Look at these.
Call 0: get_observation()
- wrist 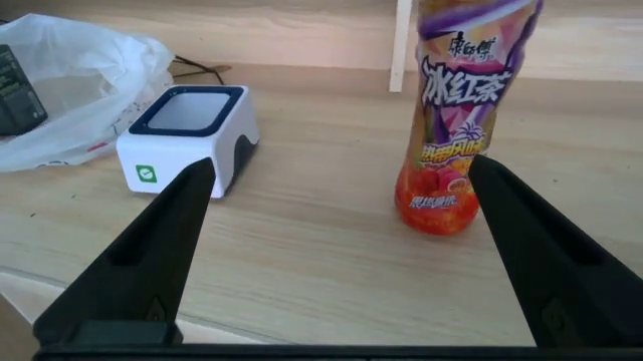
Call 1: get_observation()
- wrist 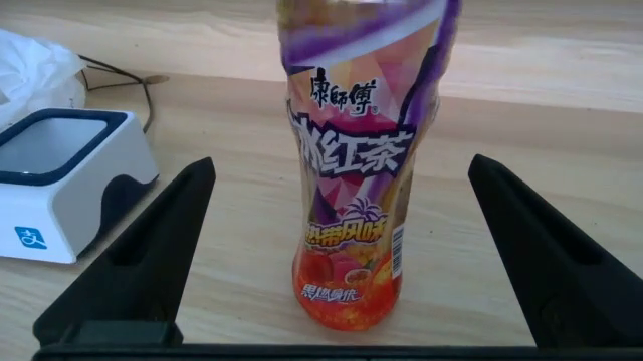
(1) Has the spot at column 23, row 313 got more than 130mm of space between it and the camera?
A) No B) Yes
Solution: B
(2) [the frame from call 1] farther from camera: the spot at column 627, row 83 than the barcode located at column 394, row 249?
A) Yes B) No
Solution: A
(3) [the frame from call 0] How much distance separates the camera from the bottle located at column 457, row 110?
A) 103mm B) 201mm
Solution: B
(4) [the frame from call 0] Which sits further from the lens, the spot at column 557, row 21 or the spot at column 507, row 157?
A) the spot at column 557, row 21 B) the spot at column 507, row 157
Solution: A
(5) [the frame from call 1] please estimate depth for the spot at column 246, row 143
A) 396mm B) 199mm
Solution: A
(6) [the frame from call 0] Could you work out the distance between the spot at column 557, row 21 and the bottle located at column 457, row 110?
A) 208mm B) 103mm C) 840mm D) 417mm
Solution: D
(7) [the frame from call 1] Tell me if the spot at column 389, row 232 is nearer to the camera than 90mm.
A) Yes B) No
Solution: B
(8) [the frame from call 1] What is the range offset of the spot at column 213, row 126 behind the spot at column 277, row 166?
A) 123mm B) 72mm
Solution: B
